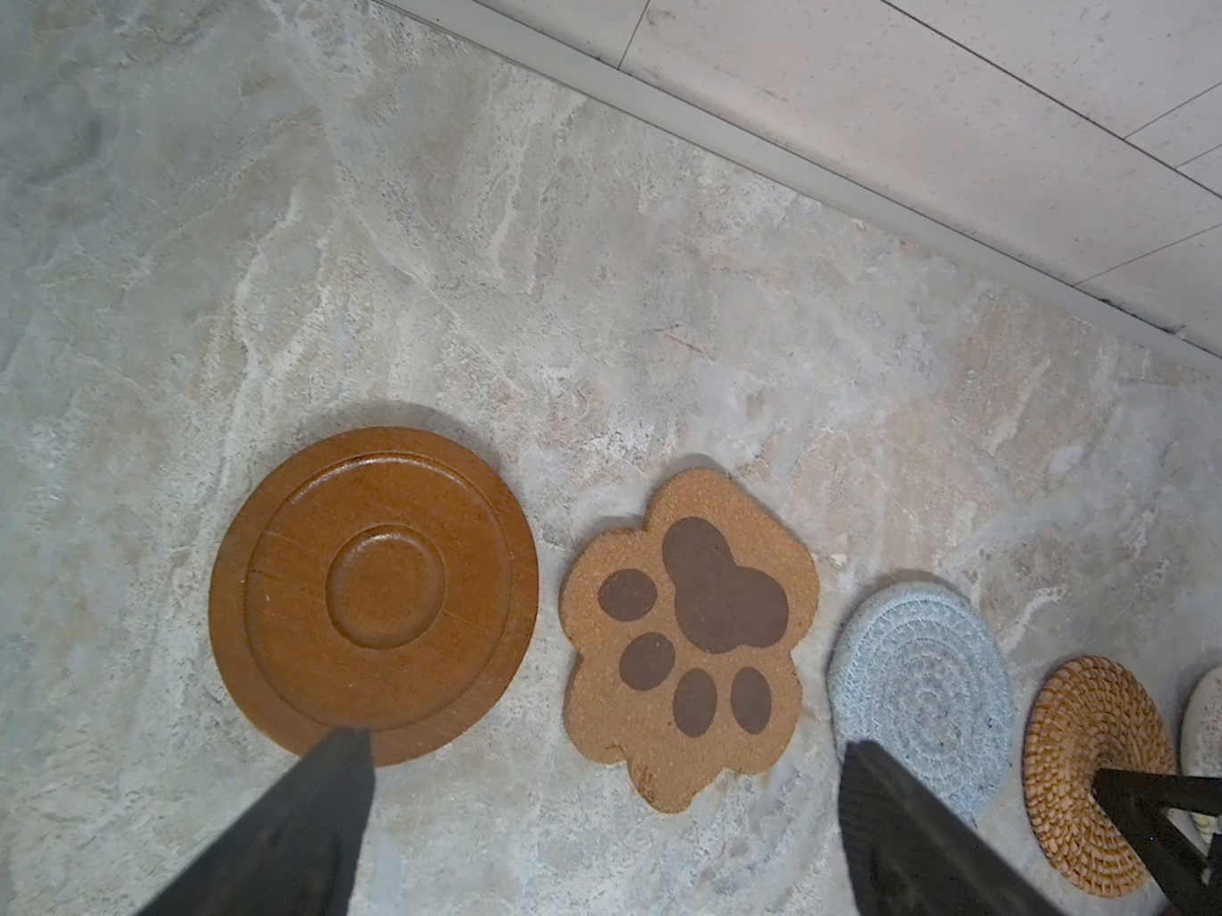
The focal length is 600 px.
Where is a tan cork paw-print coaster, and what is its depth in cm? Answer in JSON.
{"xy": [686, 605], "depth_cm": 25.4}
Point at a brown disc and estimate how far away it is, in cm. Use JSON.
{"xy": [377, 578], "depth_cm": 21.7}
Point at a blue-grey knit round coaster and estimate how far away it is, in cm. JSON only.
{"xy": [919, 682], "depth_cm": 28.5}
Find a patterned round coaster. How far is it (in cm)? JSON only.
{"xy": [1098, 727], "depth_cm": 32.0}
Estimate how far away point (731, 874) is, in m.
0.248
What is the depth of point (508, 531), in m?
0.230
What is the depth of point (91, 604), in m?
0.194
